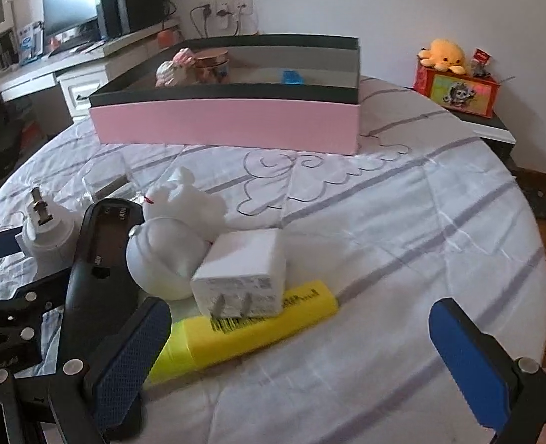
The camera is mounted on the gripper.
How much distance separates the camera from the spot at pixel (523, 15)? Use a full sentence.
The spot at pixel (523, 15) is at a depth of 75.7 cm.
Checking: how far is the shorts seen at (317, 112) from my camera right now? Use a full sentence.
I'd need a view that shows the shorts, and this one doesn't.
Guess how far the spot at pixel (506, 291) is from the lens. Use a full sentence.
Relative to the camera, the spot at pixel (506, 291) sits at a depth of 13.9 cm.
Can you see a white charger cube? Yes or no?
Yes
